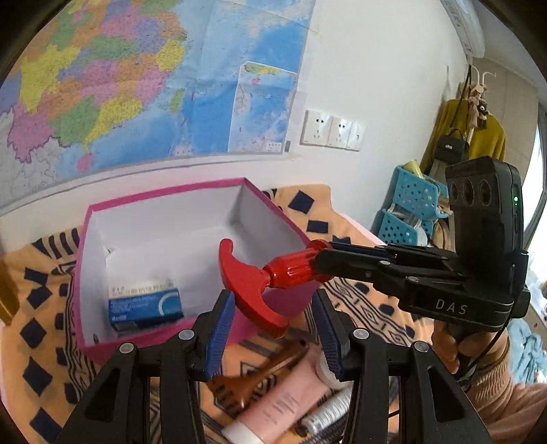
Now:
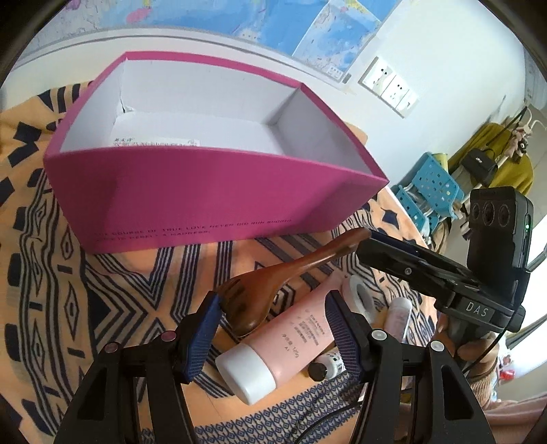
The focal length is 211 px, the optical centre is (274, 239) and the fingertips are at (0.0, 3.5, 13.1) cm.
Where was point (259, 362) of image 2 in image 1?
[249, 432]
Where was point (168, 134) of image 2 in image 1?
[149, 272]
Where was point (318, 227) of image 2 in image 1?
[292, 314]
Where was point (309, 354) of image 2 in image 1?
[287, 422]
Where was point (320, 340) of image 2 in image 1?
[296, 410]
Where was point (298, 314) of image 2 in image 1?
[277, 394]
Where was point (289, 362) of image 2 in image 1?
[270, 429]
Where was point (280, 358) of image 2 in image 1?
[264, 427]
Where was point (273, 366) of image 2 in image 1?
[259, 433]
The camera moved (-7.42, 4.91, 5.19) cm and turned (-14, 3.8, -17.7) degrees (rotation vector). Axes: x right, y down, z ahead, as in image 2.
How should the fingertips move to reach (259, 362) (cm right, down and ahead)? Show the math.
Match in image 1: (249, 432)
Lens distortion: too large to triangulate
Depth by eye: about 12.0 cm
Right of the camera: about -1.0 cm
Down from the camera: about 8.0 cm
From the fingertips = (right, down, depth) - fingertips = (-1.0, 8.0, 12.0) - (0.0, 3.5, 13.1) = (-1.0, 4.5, -1.1) cm
Would closing now pinch that exact spot? no
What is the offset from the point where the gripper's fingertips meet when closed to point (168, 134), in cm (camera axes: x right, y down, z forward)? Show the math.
Match in image 1: (149, 272)
Lens distortion: too large to triangulate
Depth by eye: about 23.2 cm
Right of the camera: about -14.3 cm
Down from the camera: about -14.3 cm
From the fingertips = (right, down, depth) - fingertips = (-14.3, -14.3, 23.2) - (0.0, 3.5, 13.1) = (-14.3, -17.8, 10.1) cm
Would closing now pinch that exact spot? no
